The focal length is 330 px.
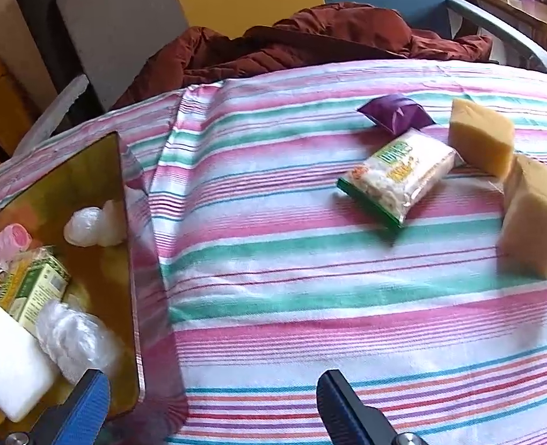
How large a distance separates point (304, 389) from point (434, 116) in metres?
0.288

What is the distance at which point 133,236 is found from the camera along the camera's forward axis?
191 millimetres

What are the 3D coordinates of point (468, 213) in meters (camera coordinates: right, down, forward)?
(0.148, -0.014, 0.218)

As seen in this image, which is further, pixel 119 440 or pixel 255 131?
pixel 255 131

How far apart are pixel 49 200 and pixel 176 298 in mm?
223

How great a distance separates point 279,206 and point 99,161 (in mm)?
199

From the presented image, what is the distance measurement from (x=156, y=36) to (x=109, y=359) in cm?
94.7

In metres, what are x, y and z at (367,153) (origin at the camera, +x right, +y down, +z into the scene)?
(0.083, -0.061, 0.276)

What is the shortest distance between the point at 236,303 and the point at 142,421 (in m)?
0.094

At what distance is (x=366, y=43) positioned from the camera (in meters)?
0.471

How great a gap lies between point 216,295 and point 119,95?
0.979m

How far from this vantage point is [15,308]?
19.6cm

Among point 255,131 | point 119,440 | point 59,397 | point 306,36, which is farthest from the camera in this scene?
point 306,36

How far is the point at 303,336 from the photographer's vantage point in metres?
0.179

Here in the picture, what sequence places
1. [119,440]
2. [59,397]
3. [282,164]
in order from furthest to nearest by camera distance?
1. [282,164]
2. [59,397]
3. [119,440]

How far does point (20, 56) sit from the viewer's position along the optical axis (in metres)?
0.980

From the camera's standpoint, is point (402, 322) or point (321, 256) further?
point (321, 256)

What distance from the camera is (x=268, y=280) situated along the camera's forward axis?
20.8 centimetres

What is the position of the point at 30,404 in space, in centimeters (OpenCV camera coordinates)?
(-14.9, 10.9, 14.0)

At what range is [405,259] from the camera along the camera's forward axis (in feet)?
0.663

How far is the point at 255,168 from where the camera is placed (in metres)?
0.286

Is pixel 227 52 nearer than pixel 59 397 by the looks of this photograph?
No

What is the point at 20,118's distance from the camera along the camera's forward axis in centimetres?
105.3
